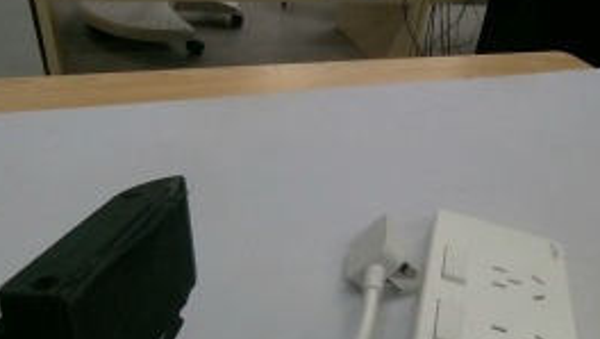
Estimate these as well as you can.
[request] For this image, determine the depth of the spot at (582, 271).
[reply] 31.9 centimetres.
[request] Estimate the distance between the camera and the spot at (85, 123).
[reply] 39.9 centimetres.
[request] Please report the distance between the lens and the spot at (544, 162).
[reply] 42.7 centimetres.
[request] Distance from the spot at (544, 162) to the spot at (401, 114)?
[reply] 13.9 centimetres.
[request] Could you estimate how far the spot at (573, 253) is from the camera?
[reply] 33.3 centimetres.
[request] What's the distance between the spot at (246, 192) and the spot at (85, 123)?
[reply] 14.4 centimetres.
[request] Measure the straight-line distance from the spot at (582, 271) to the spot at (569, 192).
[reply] 9.7 centimetres.
